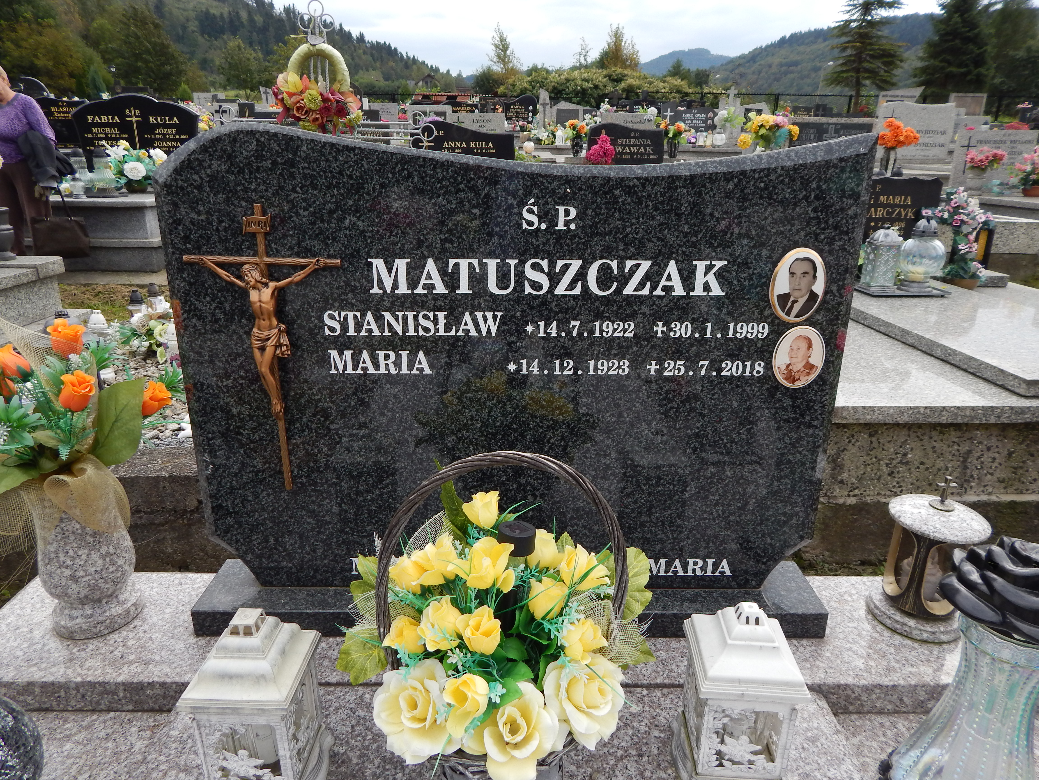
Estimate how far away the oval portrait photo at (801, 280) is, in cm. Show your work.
Edge pixels: (797, 248), (797, 322)
True size: about 11.7 cm
Apparent size = 322 - 248 = 74 px
Focal length: about 690 px
Depth = focal length * true size / apparent size = 690 * 11.7 / 74 = 109.1 cm
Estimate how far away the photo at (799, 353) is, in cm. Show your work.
Edge pixels: (799, 326), (799, 387)
True size: about 9.9 cm
Apparent size = 387 - 326 = 61 px
Depth = focal length * true size / apparent size = 690 * 9.9 / 61 = 112.0 cm
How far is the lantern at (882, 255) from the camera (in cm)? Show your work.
Edge pixels: (887, 225), (871, 293)
True size: about 23.8 cm
Apparent size = sqrt((887 - 871)^2 + (293 - 225)^2) = 70 px
Depth = focal length * true size / apparent size = 690 * 23.8 / 70 = 234.6 cm
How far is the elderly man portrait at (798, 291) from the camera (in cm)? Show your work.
Edge pixels: (813, 260), (787, 317)
True size: about 10.0 cm
Apparent size = sqrt((813 - 787)^2 + (317 - 260)^2) = 63 px
Depth = focal length * true size / apparent size = 690 * 10.0 / 63 = 109.5 cm
